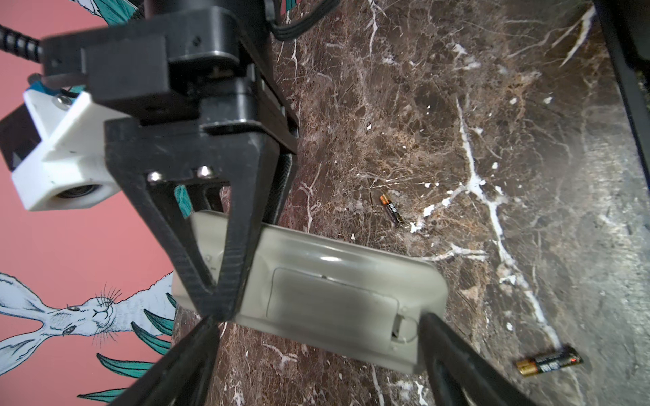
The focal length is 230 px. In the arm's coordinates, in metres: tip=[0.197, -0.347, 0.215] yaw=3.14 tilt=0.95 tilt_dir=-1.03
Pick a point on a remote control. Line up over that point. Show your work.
Remote control: at (333, 277)
Where the gripper would land: (327, 324)
Error right in the image ~ 0.006 m
Error up in the image ~ 0.019 m
Image right, in the arm's axes = (cos(yaw), sin(yaw)) = (cos(3.14), sin(3.14)) = (-1.000, 0.002)
Image up, in the arm's axes = (-sin(yaw), cos(yaw)) = (-0.002, -1.000)
Move = error right * image right + error up * image up = 0.006 * (-1.000, 0.002) + 0.019 * (-0.002, -1.000) = (-0.006, -0.019) m
Goal = tip + move = (0.197, -0.347) + (-0.006, -0.019) = (0.191, -0.366) m
Distance to move = sqrt((-0.006)**2 + (-0.019)**2) = 0.01992 m
Already lined up (within 0.02 m)? 0.01992 < 0.02, so yes
